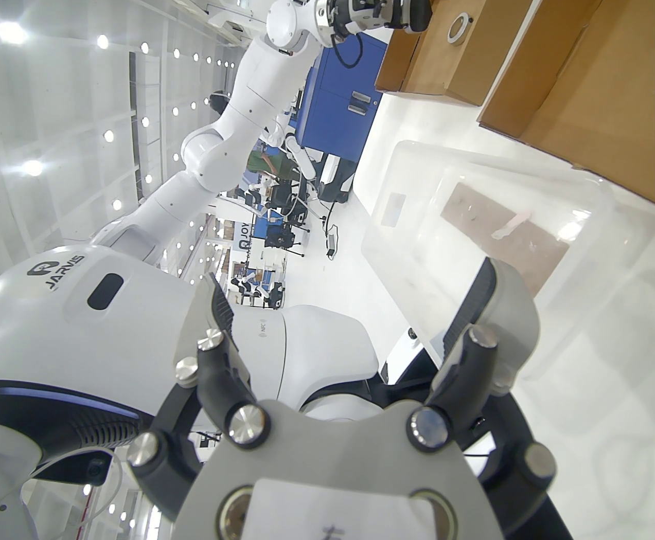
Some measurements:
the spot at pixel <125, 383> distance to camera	30cm
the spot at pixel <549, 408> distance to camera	22cm
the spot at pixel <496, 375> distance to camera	7cm
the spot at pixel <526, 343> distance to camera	7cm
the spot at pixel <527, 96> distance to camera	24cm
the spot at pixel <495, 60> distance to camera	30cm
